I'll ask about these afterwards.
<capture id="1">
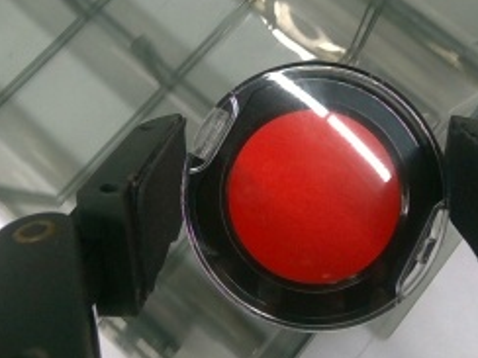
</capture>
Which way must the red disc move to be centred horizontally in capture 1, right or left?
left

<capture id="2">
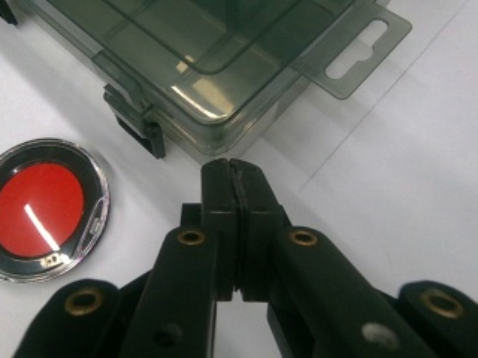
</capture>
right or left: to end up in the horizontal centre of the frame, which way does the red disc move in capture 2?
right

